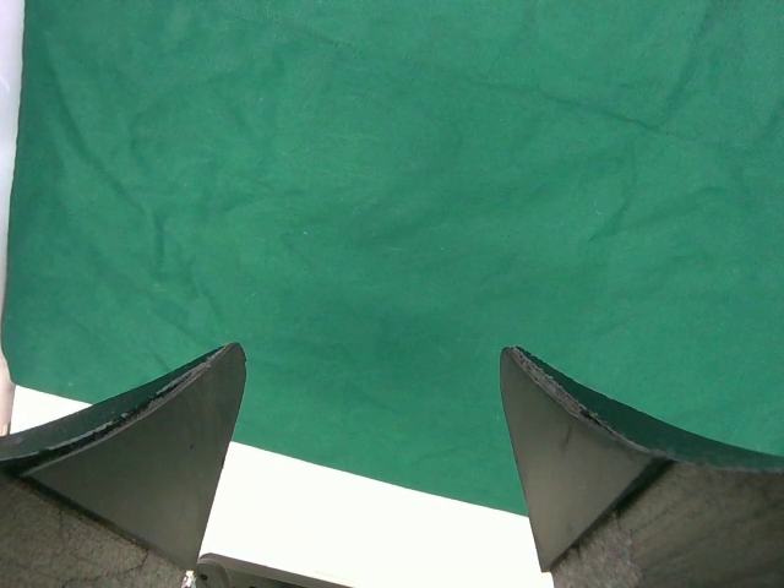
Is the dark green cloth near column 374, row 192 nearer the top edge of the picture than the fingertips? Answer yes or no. yes
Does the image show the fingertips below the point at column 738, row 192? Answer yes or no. yes
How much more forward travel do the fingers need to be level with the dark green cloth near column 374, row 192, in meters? 0.179 m
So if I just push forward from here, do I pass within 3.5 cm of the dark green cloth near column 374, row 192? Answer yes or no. no
